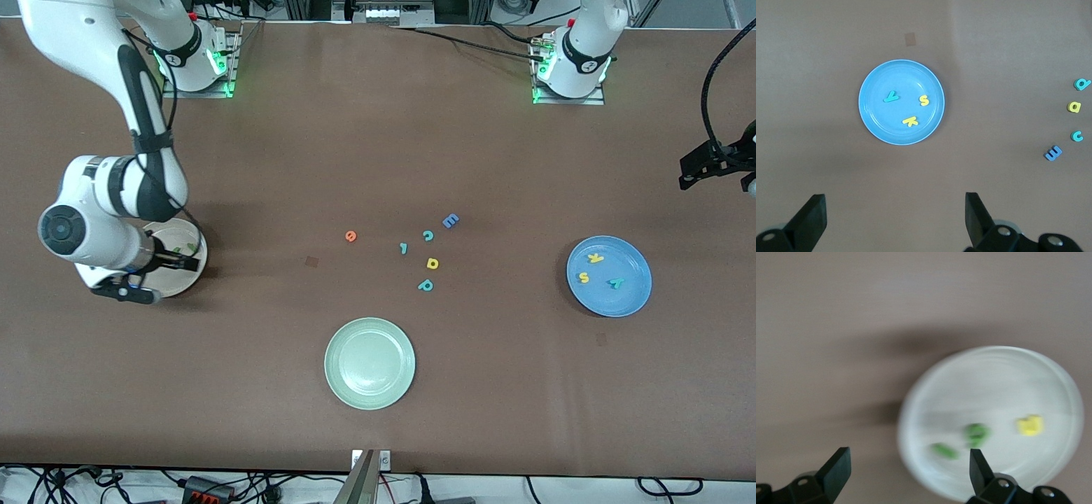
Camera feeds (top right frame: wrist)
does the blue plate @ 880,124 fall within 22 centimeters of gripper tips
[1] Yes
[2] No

[2] No

